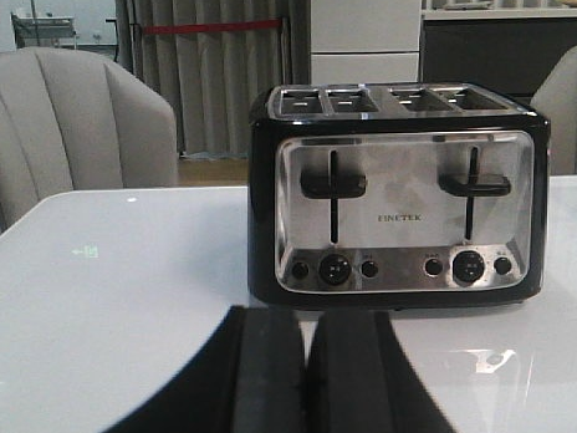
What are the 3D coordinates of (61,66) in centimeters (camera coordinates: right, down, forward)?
(-55.9, -37.0, 153.4)

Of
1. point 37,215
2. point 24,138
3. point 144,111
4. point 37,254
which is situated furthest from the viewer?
point 144,111

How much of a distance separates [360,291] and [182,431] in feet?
1.46

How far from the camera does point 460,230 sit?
51.1 cm

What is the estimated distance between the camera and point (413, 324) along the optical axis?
1.697 feet

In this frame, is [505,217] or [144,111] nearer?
[505,217]

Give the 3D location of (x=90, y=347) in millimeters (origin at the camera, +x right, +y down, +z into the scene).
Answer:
(-159, 106, 500)

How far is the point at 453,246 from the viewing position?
51.4 centimetres

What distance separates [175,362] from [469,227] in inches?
10.34

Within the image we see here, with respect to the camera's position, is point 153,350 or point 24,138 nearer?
point 153,350

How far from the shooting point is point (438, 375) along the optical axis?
446mm

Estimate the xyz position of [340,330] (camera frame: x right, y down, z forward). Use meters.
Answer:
(0.009, 0.020, 0.109)

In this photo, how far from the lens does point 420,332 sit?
504 mm

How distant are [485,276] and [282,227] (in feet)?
0.58

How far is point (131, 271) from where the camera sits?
63.8 centimetres

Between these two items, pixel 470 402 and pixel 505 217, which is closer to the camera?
pixel 470 402

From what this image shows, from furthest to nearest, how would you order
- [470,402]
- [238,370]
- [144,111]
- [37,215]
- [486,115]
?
1. [144,111]
2. [37,215]
3. [486,115]
4. [470,402]
5. [238,370]

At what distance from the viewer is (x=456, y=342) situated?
48.7 cm

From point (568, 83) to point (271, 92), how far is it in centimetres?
130.2

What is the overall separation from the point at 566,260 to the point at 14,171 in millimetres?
1195

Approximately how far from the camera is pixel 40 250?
70.0 cm

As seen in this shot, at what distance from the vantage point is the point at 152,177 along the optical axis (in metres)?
1.66

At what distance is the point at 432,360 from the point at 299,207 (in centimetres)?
16.0
